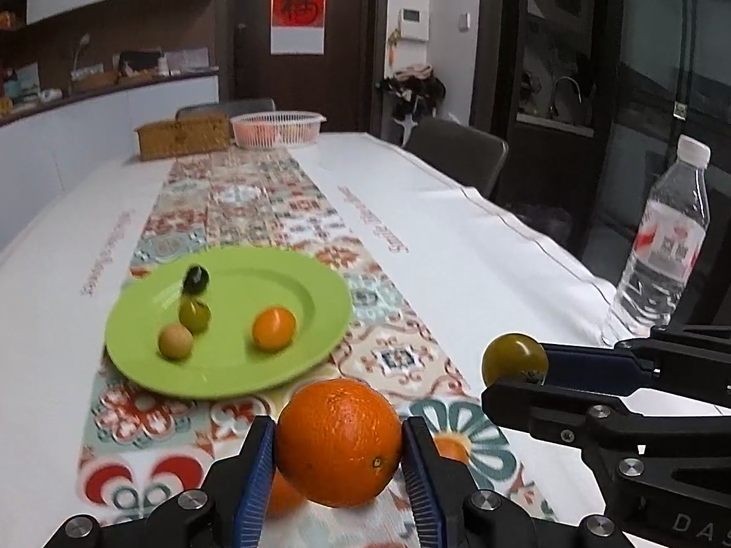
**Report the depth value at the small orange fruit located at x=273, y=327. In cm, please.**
29.9 centimetres.

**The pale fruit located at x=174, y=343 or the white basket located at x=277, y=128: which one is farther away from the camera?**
The white basket.

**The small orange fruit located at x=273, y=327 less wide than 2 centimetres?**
Nope.

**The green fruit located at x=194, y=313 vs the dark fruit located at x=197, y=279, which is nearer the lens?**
The green fruit.

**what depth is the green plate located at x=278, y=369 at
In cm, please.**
27.8 centimetres.

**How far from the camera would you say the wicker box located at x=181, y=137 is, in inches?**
35.8 inches.

